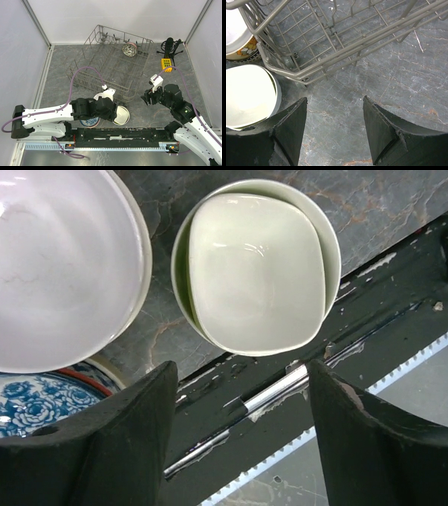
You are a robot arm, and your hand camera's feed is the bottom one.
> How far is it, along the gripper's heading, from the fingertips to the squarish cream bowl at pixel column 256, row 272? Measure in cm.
~9.6 centimeters
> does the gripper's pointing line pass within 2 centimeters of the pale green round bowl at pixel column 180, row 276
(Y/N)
N
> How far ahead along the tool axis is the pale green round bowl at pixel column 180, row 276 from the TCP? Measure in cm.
~7.1 centimeters
